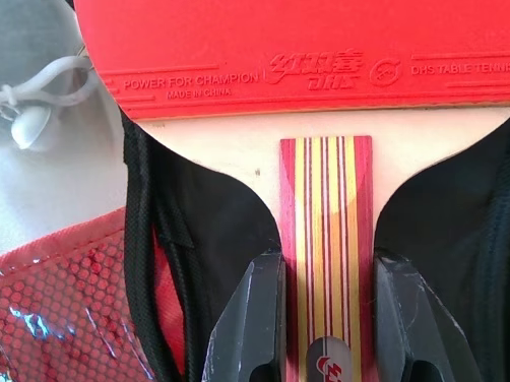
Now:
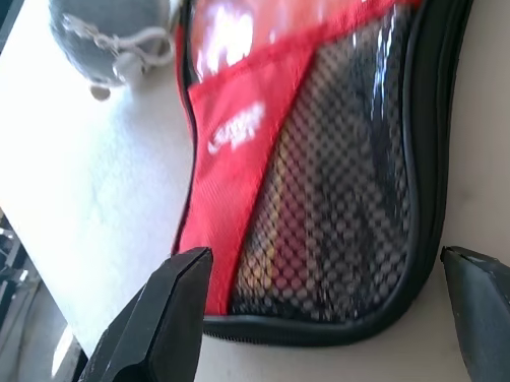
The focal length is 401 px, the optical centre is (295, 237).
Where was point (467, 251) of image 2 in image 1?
on the gripper
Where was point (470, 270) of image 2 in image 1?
on the gripper
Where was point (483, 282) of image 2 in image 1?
on the gripper
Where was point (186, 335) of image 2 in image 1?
on the gripper
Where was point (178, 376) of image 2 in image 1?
on the gripper
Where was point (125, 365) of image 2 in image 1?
on the gripper
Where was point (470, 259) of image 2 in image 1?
on the gripper
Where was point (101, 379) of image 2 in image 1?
on the gripper
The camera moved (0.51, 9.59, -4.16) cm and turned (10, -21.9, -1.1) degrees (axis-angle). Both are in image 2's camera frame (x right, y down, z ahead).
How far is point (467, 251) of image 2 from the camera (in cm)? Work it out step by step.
Match in image 1: it moves with the camera, so can't triangulate
Depth by eye ~ 11.8 cm
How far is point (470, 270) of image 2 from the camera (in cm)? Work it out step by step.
Match in image 1: it moves with the camera, so can't triangulate
Depth by eye ~ 10.5 cm
